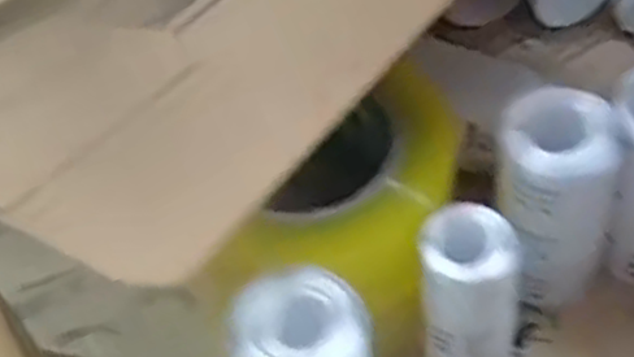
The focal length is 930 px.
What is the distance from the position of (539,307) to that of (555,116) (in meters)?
0.10

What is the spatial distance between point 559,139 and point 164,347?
20.7 cm

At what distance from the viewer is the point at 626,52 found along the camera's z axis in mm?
507

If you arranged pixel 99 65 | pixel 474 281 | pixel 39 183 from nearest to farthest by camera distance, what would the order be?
pixel 474 281 → pixel 39 183 → pixel 99 65

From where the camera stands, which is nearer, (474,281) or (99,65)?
(474,281)

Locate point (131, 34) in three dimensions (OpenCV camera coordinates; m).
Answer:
(-0.092, -0.072, 0.475)

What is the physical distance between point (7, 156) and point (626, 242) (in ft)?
0.90

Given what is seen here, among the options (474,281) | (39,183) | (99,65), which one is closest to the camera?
(474,281)

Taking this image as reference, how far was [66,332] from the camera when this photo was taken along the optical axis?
0.44 m

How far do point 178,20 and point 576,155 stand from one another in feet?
0.70

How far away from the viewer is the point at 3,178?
0.40 m

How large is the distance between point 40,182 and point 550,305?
0.738 feet

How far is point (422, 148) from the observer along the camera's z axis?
39.3 centimetres

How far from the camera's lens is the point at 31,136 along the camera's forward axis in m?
0.42

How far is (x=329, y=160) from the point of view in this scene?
1.241ft

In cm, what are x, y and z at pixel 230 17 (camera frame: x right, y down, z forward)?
(-4.0, -7.6, 44.2)

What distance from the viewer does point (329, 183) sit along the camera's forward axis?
1.235 feet

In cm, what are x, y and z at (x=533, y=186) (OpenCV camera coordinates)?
(8.5, 0.3, 35.6)

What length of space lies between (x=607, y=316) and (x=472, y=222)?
0.380 ft

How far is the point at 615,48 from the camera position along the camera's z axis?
0.51m

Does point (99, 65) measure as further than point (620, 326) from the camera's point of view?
Yes

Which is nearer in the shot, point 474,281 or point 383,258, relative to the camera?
point 474,281

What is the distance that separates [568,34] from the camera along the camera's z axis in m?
0.53
